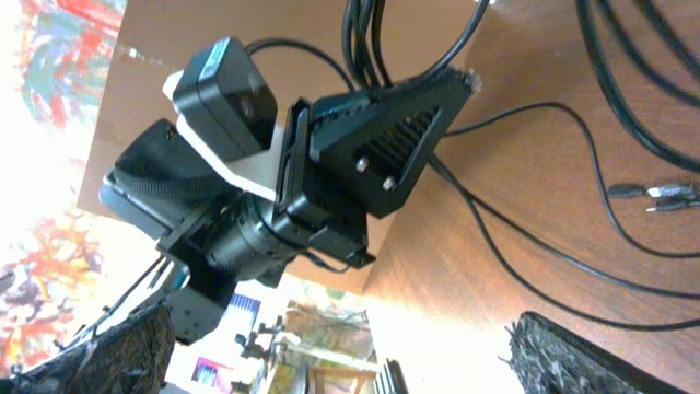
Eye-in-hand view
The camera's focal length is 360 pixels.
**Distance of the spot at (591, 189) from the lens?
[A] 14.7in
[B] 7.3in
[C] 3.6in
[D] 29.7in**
[A] 14.7in

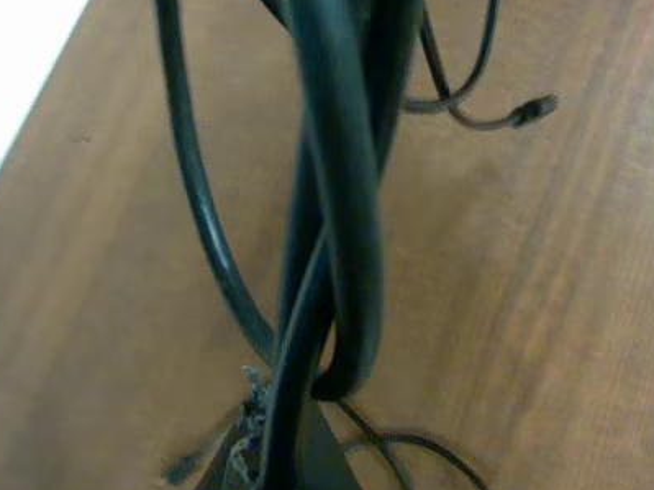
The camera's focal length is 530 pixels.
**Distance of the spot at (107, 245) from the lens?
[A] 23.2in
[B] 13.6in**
[B] 13.6in

